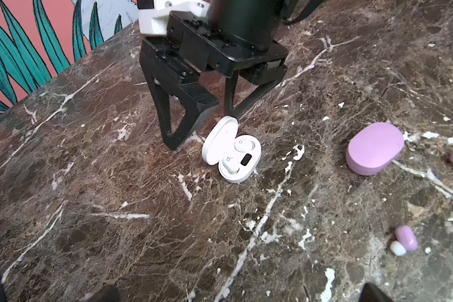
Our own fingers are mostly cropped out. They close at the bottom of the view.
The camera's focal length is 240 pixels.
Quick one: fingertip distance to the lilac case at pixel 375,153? 0.218 meters
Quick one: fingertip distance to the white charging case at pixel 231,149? 0.206 meters
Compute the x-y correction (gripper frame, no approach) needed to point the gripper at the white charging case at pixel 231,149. left: 0.002 meters, then down: 0.035 meters
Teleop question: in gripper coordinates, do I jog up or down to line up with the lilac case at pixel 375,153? down
